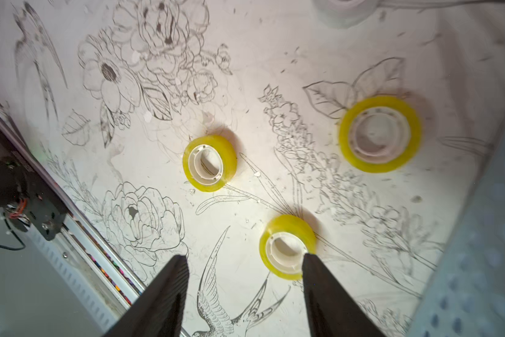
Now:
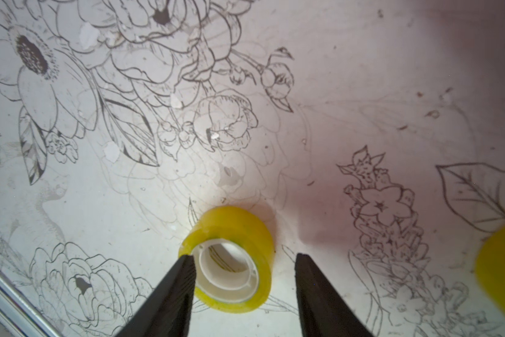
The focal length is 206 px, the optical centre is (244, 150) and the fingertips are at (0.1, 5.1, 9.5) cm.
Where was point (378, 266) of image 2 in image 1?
[290, 154]
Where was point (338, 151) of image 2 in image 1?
[257, 90]
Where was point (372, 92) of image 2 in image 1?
[265, 57]
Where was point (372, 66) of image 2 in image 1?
[262, 44]
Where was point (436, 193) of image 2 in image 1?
[307, 102]
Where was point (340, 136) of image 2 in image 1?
[256, 82]
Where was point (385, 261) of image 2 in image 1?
[293, 150]
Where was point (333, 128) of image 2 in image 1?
[252, 78]
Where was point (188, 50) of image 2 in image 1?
[181, 54]
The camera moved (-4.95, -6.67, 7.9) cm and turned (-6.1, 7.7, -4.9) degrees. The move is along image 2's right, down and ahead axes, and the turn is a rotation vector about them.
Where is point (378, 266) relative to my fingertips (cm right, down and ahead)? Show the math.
Same point in image 1: (290, 154)
Lens distortion: small
Corrected for the turn = (290, 154) rotated by (6.1, -7.7, 4.9) degrees = (262, 135)
Parallax in y = 135 - 266 = -131 px
Pixels from centre = 135 - 150 = -15 px
Depth = (focal length * move down - pixels from centre * move ahead) / parallax = (206 * (-6.67) - (-15) * 7.9) / (-131) = (-1374.02 - (-118.5)) / (-131) = -1255.52 / (-131) = 9.6 cm
Right of the camera ≈ 6.2 cm
Down from the camera ≈ 5.0 cm
From the fingertips = (right, down, depth) - fingertips = (6.2, 5.0, 9.6) - (0.1, 5.1, 9.5) = (6.1, -0.1, 0.1) cm
Is that point where the fingertips would close? no
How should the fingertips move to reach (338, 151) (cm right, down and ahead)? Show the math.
Same point in image 1: (257, 90)
Lens distortion: small
Corrected for the turn = (257, 90) rotated by (6.1, -7.7, 4.9) degrees = (235, 66)
Parallax in x = 235 - 338 = -103 px
Pixels from centre = 235 - 244 = -9 px
Depth = (focal length * move right - pixels from centre * move ahead) / parallax = (206 * (-4.95) - (-9) * 7.9) / (-103) = (-1019.7 - (-71.1)) / (-103) = -948.6 / (-103) = 9.2 cm
Right of the camera = (x - centre x) * depth / focal length = (338 - 244) * 9.2 / 206 = 4.2 cm
Down from the camera = (y - centre y) * depth / focal length = (151 - 150) * 9.2 / 206 = 0.0 cm
From the fingertips = (right, down, depth) - fingertips = (4.2, 0.0, 9.2) - (0.1, 5.1, 9.5) = (4.1, -5.1, -0.3) cm
Is that point where the fingertips would close? no
